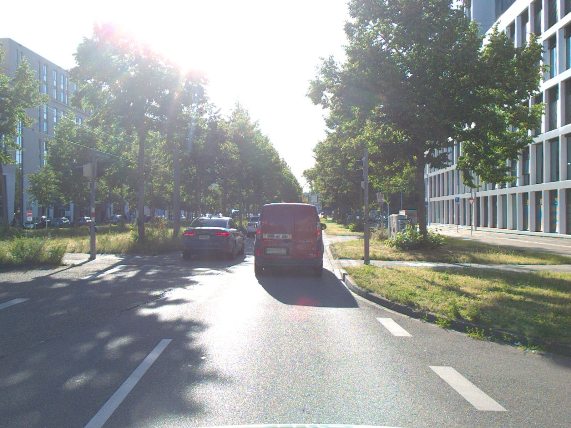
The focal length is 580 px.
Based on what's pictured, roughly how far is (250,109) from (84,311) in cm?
4489

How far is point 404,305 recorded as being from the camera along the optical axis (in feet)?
32.2

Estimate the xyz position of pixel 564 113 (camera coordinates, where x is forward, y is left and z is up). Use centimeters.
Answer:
(3872, -1862, 643)

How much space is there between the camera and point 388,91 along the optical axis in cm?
1894

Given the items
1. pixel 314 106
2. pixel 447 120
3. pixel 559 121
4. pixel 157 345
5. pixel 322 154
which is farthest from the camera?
pixel 322 154

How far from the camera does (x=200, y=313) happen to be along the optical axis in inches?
349

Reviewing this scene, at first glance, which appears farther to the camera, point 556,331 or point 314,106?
point 314,106

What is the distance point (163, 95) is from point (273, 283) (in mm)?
12134

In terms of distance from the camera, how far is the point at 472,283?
12.5 meters

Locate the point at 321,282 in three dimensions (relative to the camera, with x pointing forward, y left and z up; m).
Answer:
(13.28, -0.81, -1.50)

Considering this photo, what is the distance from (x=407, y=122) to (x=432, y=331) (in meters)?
14.7

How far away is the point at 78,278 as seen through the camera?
1329 cm

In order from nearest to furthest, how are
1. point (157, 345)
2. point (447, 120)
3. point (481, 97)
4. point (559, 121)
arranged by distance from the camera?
point (157, 345)
point (447, 120)
point (481, 97)
point (559, 121)

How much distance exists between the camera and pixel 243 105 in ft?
173

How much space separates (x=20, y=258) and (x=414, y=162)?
14.5 meters

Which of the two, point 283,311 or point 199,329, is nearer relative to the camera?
point 199,329

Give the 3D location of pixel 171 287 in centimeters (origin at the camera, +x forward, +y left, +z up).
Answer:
(1173, 233, -143)

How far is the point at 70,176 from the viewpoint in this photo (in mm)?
42378

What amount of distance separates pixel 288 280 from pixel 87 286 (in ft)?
14.6

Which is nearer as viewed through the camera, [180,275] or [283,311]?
[283,311]

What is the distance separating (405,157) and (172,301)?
16.7m

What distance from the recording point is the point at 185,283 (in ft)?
40.5

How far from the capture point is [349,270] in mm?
14527
